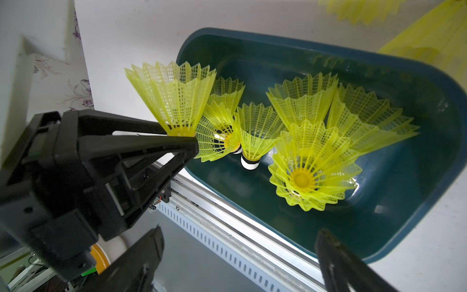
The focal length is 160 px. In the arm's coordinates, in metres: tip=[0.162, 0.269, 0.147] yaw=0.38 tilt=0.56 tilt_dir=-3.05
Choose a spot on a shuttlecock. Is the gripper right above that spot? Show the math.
Shuttlecock: pixel (174, 88)
Where the gripper would land: (275, 181)
Gap right in the image ≈ -0.069 m
Gap up in the image ≈ 0.077 m
Image right, in the arm's axes = (cos(yaw), sin(yaw)) = (cos(0.38), sin(0.38)) = (0.929, 0.371)
Image up, in the arm's axes = (-sin(yaw), cos(yaw)) = (-0.371, 0.929)
Move = gap right · image right + gap up · image up = -0.069 · (0.929, 0.371) + 0.077 · (-0.371, 0.929) = (-0.093, 0.046) m
Goal = tip + move = (0.162, 0.269) + (-0.093, 0.046) = (0.069, 0.315) m
Length of the move = √((-0.093)² + 0.046²) = 0.104 m
Lined up (within 0.02 m)? 0.104 ≥ 0.02, so no
